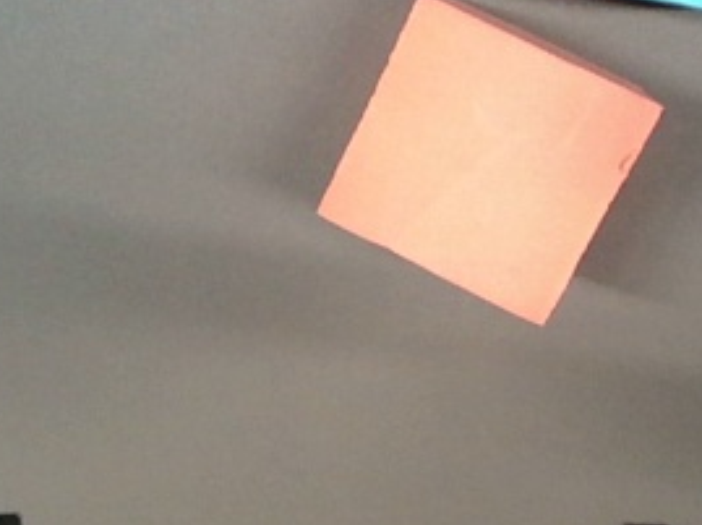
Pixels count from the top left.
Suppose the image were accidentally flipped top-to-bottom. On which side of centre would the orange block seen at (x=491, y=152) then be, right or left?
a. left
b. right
b.

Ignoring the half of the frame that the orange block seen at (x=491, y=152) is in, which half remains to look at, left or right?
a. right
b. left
b.

